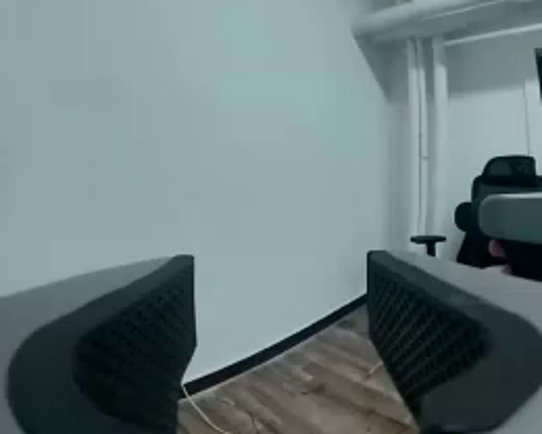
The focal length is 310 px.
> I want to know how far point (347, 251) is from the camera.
2.118 meters
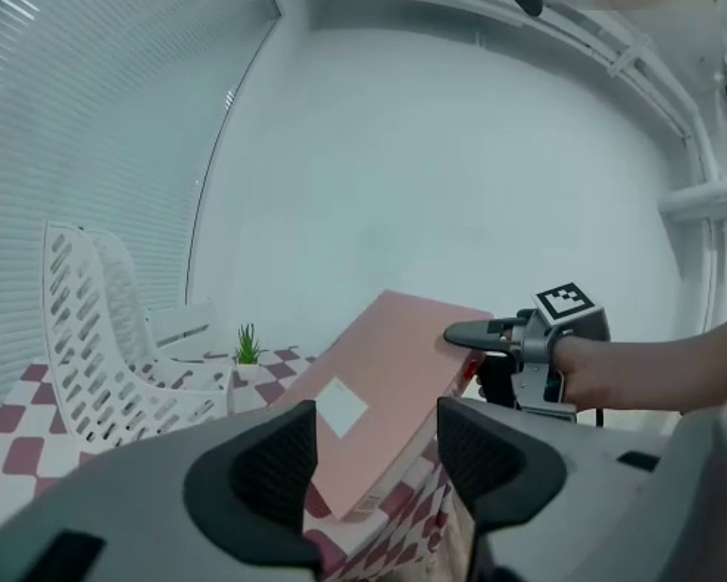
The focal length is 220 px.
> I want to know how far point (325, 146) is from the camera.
0.970 meters
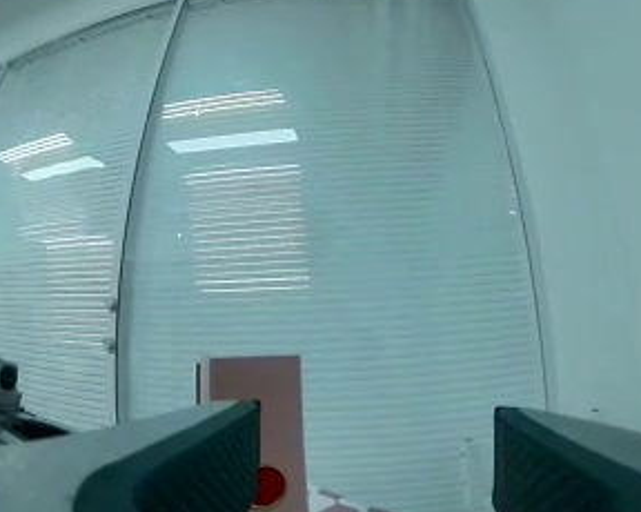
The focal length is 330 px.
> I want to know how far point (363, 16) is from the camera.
0.973 meters
